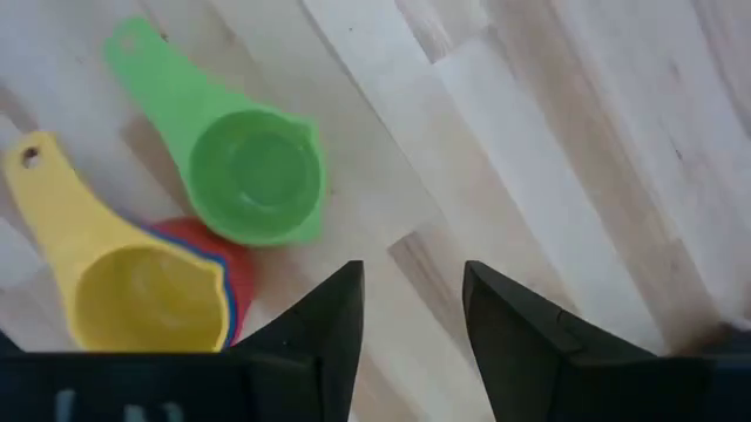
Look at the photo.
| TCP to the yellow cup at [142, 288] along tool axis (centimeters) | 9.5 |
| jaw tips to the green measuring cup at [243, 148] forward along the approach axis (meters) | 0.132 |
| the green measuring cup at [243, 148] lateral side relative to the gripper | left |
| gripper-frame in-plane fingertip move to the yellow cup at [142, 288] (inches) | 5.9 to the left and 2.5 down |
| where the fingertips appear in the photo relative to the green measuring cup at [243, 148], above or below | below |
